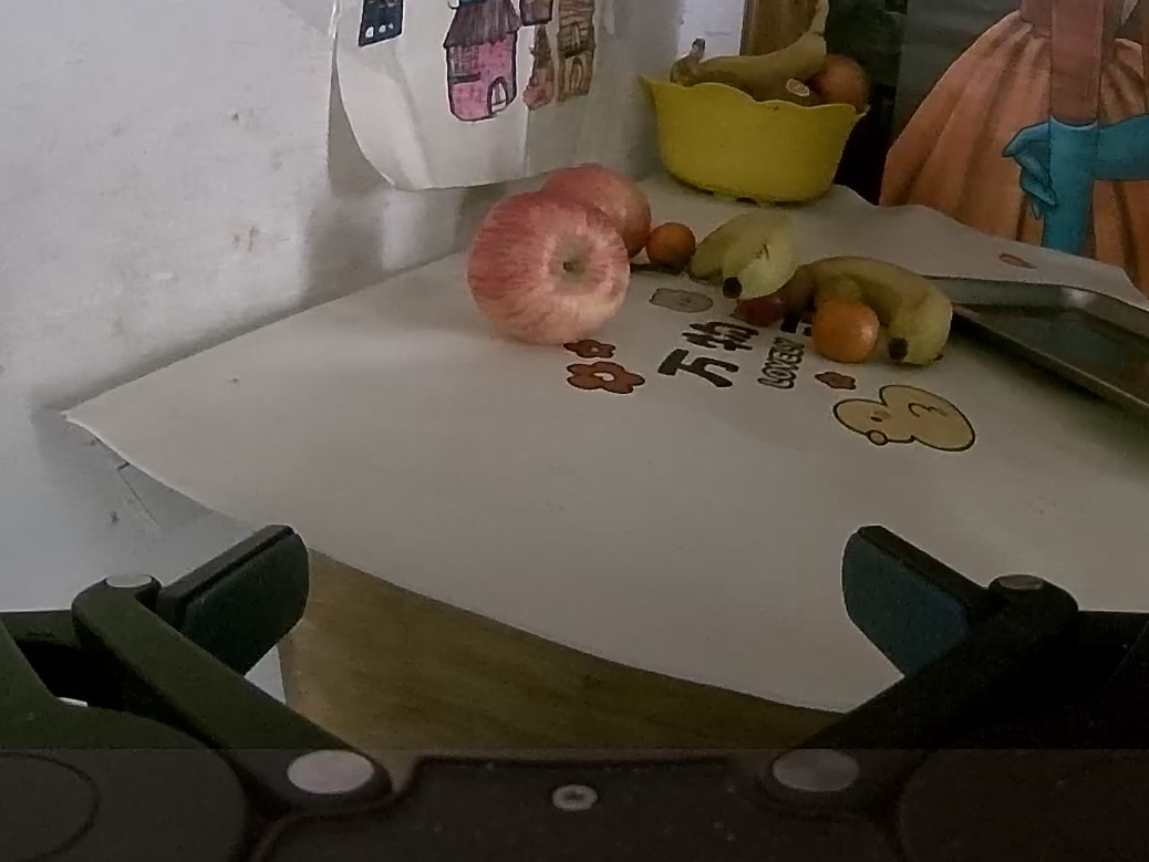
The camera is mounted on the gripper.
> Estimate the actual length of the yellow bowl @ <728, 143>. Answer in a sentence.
Measured along its longest side, the yellow bowl @ <728, 143> is about 167 millimetres.
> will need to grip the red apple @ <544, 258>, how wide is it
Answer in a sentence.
The breadth of the red apple @ <544, 258> is about 66 millimetres.
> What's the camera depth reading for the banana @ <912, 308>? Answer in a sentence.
Relative to the camera, the banana @ <912, 308> sits at a depth of 379 millimetres.
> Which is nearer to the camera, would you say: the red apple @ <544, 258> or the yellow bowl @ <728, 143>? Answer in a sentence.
Comparing the red apple @ <544, 258> with the yellow bowl @ <728, 143>, the nearer to the camera is the red apple.
